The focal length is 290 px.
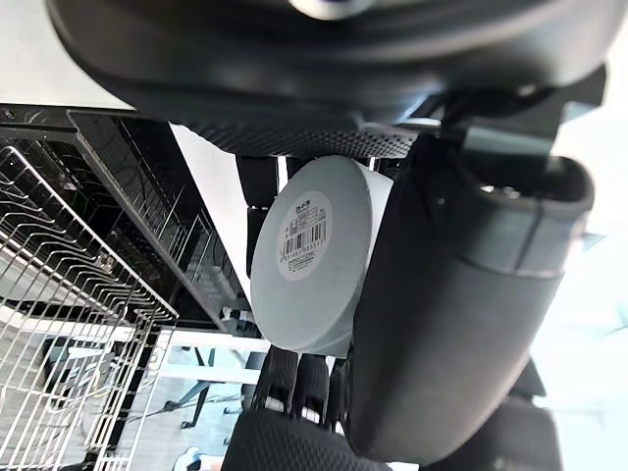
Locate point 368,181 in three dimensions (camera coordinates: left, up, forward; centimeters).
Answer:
(-1.1, 1.9, 8.1)

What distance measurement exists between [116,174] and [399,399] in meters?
0.326

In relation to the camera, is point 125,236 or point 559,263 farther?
point 125,236

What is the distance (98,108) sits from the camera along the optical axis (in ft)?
0.726

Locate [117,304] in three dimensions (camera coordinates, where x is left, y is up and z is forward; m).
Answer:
(0.407, -0.108, 0.564)

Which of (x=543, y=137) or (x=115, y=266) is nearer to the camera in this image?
(x=543, y=137)

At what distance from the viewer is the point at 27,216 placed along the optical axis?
351 millimetres

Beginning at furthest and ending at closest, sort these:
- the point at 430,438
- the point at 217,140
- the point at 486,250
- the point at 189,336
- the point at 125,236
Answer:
1. the point at 189,336
2. the point at 125,236
3. the point at 217,140
4. the point at 430,438
5. the point at 486,250

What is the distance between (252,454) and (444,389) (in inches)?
3.58

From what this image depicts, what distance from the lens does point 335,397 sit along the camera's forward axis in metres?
0.151

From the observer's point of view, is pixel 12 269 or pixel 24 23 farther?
pixel 12 269

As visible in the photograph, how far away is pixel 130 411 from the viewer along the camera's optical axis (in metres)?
0.566

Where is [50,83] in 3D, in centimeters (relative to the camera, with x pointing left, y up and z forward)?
(20.0, 11.9, 20.6)

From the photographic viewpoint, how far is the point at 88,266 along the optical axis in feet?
1.495

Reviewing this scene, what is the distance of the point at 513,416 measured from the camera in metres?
0.068

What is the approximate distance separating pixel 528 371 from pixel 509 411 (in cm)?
1.1

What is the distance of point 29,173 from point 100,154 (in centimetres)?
11.9

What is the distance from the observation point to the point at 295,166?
0.118 metres

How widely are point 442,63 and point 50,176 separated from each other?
0.418 metres

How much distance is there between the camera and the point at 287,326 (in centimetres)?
8.9

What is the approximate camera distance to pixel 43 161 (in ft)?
0.961

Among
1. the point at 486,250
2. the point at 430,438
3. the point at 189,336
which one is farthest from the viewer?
the point at 189,336

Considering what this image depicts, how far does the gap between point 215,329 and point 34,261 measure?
357 millimetres
